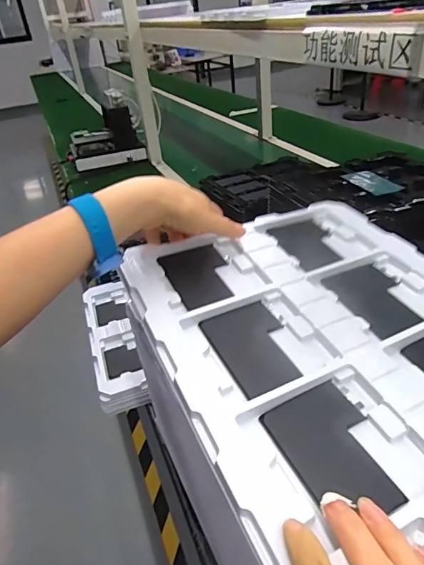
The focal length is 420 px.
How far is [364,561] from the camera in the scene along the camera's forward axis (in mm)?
205

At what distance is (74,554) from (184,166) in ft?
4.017

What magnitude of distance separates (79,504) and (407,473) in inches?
34.82

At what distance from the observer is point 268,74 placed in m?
1.506

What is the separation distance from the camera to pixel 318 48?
540 millimetres

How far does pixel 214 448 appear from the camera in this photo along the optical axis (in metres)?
0.268

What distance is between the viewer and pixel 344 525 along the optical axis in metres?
0.222

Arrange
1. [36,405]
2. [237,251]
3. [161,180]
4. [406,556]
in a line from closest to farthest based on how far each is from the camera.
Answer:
[406,556] < [161,180] < [237,251] < [36,405]

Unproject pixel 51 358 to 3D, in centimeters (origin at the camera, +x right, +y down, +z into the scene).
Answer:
(-32.7, 15.5, 85.1)

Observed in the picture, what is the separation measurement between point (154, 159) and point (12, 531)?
113.4 centimetres

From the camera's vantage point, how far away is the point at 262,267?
405 mm

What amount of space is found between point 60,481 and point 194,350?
0.767 meters

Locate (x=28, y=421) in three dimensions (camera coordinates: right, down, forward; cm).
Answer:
(-38.2, 29.0, 87.4)

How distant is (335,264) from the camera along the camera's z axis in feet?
1.364

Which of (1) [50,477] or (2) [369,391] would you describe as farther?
(1) [50,477]

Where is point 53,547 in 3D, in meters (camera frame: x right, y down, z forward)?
(-0.338, 0.565, 0.897)

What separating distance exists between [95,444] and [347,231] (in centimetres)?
78.0

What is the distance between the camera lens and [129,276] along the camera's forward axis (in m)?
0.392

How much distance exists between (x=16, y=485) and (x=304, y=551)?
0.838m

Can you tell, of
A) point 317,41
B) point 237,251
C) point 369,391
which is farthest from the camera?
point 317,41

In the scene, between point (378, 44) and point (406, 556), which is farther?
point (378, 44)

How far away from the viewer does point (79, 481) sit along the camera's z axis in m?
0.946
